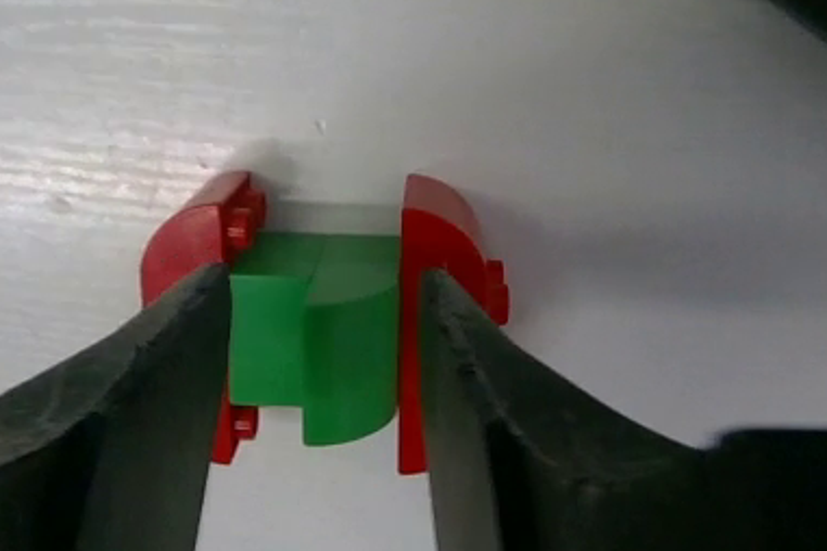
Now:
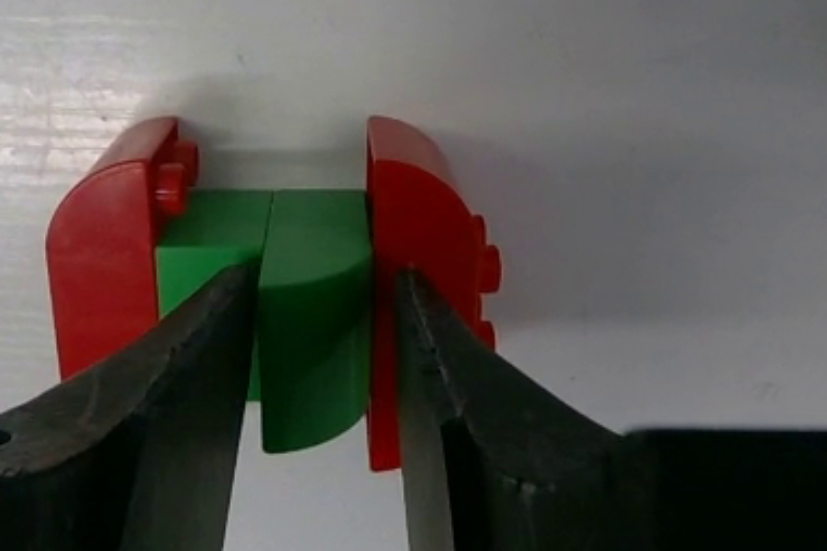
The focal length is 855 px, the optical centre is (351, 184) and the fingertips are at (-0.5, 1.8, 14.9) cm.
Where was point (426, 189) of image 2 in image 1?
[449, 239]
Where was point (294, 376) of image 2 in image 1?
[330, 381]
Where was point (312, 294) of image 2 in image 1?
[347, 314]
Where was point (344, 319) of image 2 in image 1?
[374, 336]
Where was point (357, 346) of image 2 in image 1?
[386, 358]
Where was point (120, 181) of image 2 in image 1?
[199, 219]
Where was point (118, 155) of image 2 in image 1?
[201, 198]
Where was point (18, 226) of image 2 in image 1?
[126, 249]
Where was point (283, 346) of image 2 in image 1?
[321, 355]
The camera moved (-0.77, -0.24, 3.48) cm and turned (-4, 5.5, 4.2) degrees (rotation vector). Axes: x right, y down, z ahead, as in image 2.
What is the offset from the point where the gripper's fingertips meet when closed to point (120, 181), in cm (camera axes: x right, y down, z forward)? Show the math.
Match in image 1: (199, 219)
Lens distortion: small
Without the rotation = (199, 219) rotated by (4, -5.5, -4.2) degrees = (114, 174)
Parallax in y = 174 - 181 = -7 px, too small to triangulate
Depth ≈ 14.6 cm
Right of the camera = (x - centre x) * depth / focal length = (120 - 351) * 14.6 / 855 = -3.9 cm
Down from the camera = (y - centre y) * depth / focal length = (181 - 184) * 14.6 / 855 = -0.1 cm
From the fingertips = (right, down, depth) - fingertips = (-3.9, -0.1, 14.6) - (-0.5, 1.8, 14.9) = (-3.4, -1.9, -0.3) cm
Between the fingers? maybe
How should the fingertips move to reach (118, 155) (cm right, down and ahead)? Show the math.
Match in image 1: (201, 198)
Lens distortion: small
Without the rotation = (201, 198) rotated by (4, -5.5, -4.2) degrees = (114, 152)
Parallax in x = 114 - 118 = -4 px, too small to triangulate
Depth ≈ 15.4 cm
Right of the camera = (x - centre x) * depth / focal length = (118 - 351) * 15.4 / 855 = -4.2 cm
Down from the camera = (y - centre y) * depth / focal length = (155 - 184) * 15.4 / 855 = -0.5 cm
From the fingertips = (right, down, depth) - fingertips = (-4.2, -0.5, 15.4) - (-0.5, 1.8, 14.9) = (-3.7, -2.3, 0.5) cm
Between the fingers? no
